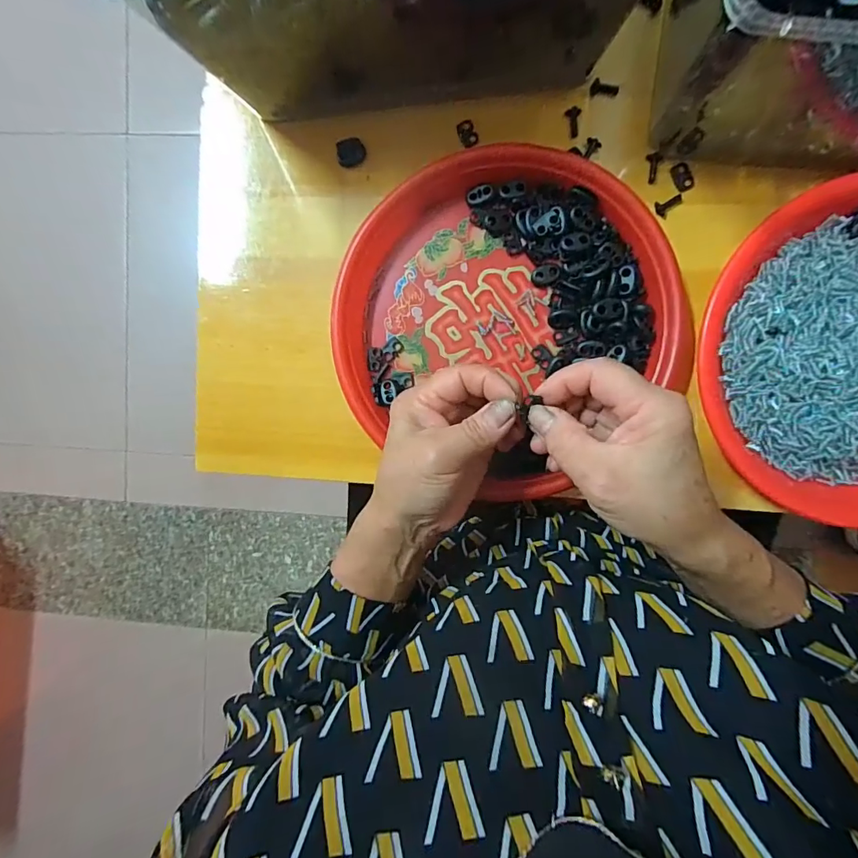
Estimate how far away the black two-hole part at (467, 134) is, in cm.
33.7
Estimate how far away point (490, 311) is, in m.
0.32
